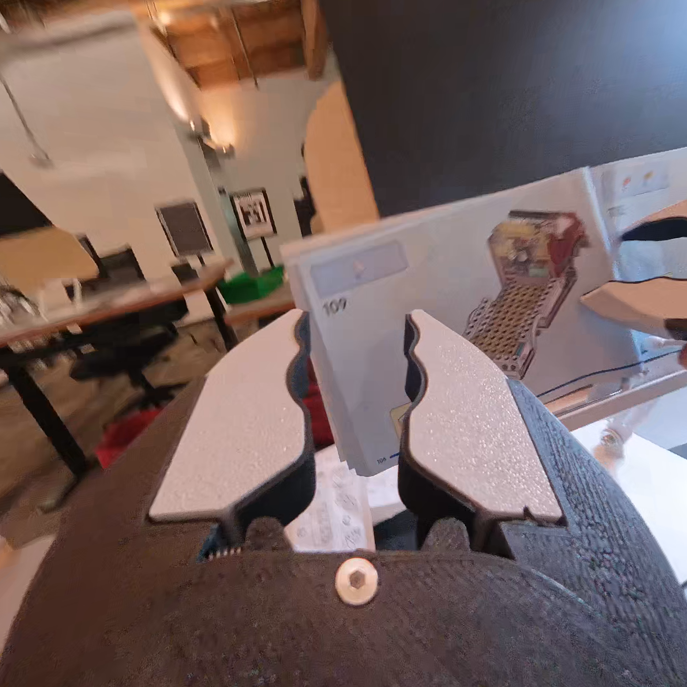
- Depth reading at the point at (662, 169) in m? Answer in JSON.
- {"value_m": 0.21}
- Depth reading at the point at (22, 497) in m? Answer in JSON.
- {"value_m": 2.03}
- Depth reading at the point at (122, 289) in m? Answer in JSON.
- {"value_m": 1.92}
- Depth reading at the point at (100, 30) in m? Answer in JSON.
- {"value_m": 3.39}
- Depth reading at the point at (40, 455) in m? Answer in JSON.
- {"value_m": 2.43}
